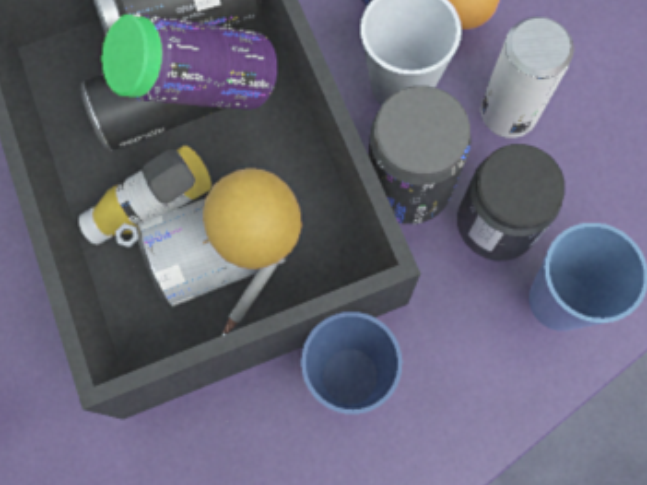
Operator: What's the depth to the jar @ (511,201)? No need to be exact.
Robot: 26 inches
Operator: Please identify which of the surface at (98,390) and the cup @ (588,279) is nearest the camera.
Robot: the surface at (98,390)
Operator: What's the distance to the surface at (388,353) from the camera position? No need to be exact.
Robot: 26 inches
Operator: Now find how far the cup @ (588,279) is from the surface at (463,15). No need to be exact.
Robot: 10 inches
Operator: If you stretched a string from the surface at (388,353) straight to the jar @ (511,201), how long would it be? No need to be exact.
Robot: 6 inches
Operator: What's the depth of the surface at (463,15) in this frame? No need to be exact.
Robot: 30 inches
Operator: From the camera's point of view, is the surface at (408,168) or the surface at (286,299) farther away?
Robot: the surface at (286,299)
